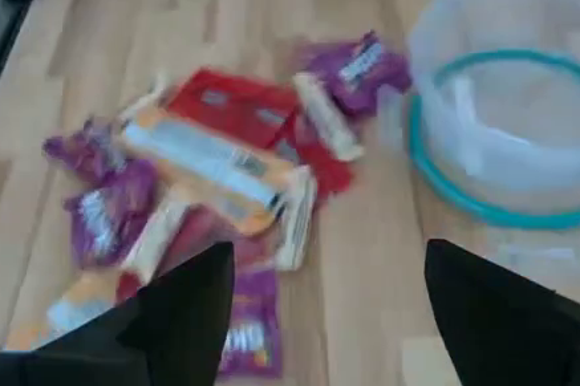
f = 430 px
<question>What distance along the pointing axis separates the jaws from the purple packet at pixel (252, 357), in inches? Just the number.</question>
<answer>4.4</answer>
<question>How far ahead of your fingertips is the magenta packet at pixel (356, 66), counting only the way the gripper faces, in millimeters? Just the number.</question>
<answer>264</answer>
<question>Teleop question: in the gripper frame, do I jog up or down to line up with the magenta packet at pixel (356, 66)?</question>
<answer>up</answer>
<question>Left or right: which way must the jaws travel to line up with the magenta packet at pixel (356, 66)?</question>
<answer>right</answer>
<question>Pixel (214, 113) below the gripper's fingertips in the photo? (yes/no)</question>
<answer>no</answer>
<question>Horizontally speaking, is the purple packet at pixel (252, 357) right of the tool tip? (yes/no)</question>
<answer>no</answer>
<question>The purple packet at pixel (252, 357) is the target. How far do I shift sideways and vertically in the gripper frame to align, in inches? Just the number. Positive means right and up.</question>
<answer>-1.4, -5.2</answer>
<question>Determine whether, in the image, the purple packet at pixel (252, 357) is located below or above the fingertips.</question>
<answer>below</answer>
